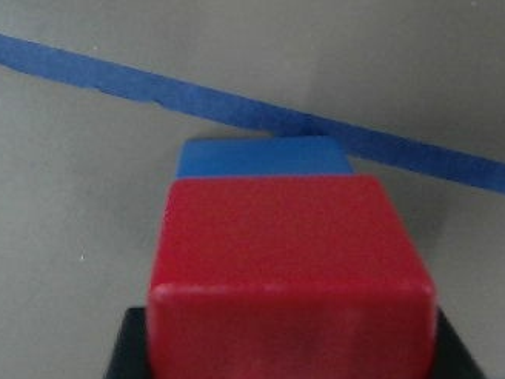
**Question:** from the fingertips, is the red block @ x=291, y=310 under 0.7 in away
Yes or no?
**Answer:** no

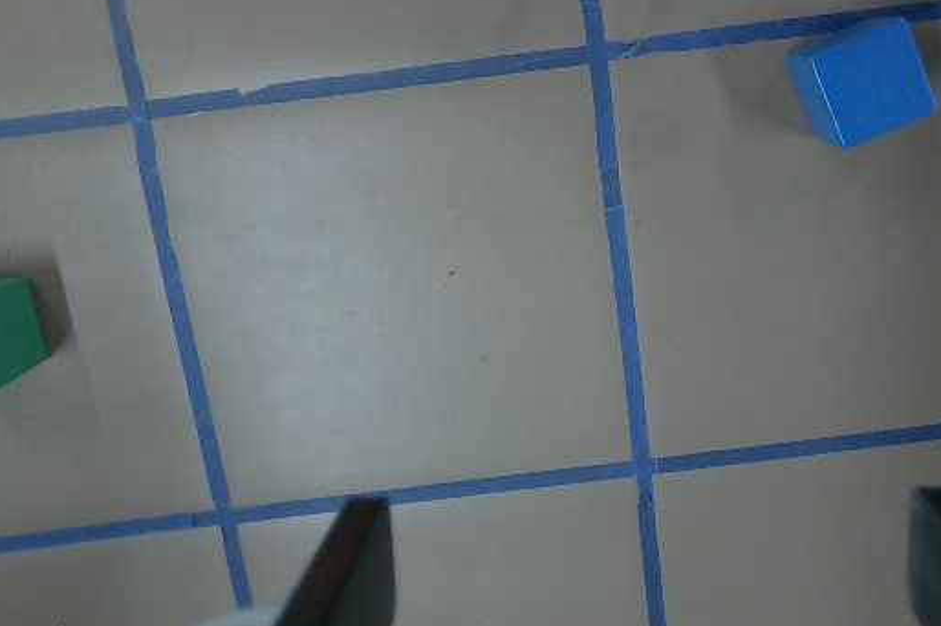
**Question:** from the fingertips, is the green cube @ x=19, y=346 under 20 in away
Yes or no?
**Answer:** yes

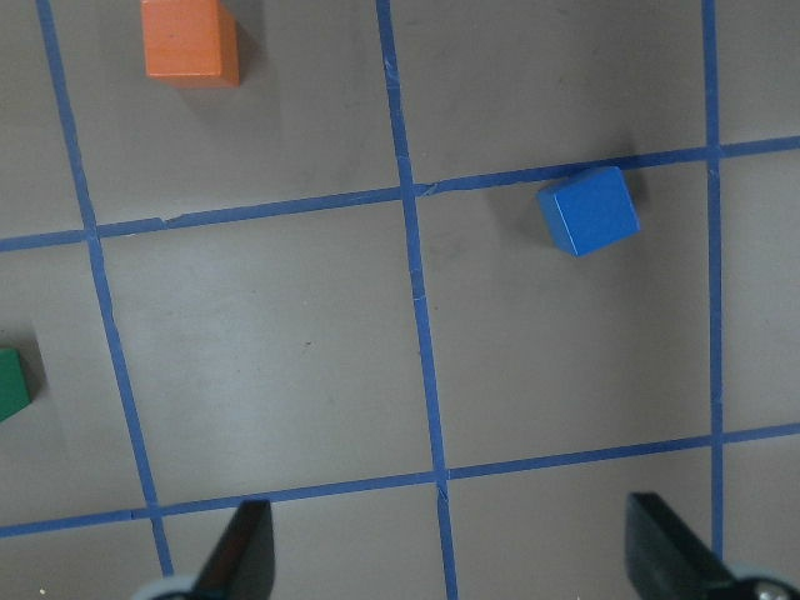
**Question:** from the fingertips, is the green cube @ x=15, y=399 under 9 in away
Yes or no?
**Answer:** no

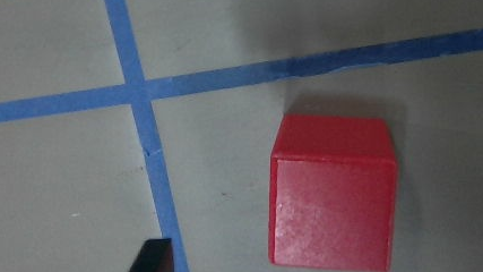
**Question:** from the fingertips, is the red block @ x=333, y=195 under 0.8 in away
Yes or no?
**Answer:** no

